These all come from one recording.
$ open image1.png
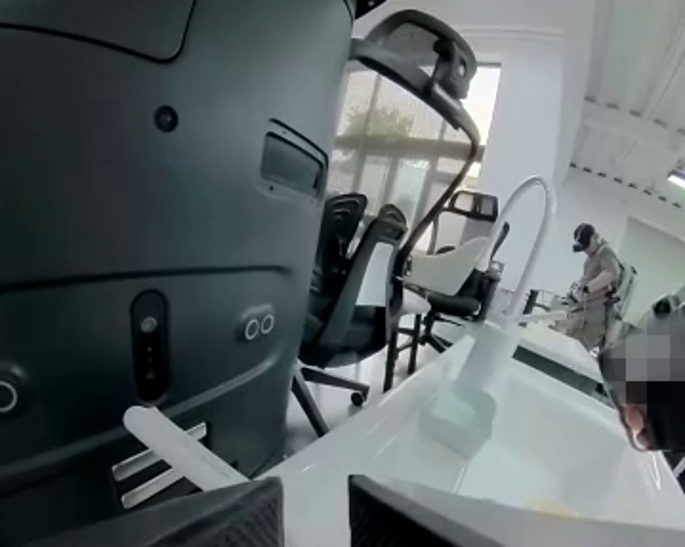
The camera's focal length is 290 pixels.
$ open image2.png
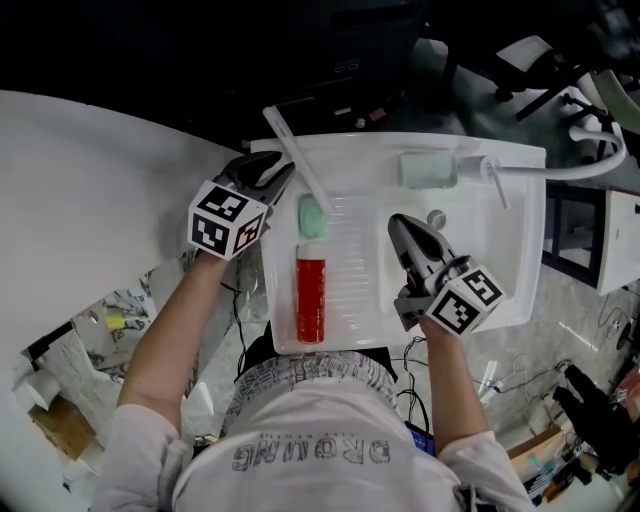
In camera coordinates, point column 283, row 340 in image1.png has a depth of 0.33 meters.
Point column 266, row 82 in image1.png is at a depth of 0.21 meters.
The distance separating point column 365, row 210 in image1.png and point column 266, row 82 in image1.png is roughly 0.51 meters.
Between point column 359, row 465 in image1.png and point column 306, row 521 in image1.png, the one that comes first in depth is point column 306, row 521 in image1.png.
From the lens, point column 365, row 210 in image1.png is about 0.71 meters away.
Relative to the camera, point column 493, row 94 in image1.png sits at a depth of 4.13 meters.
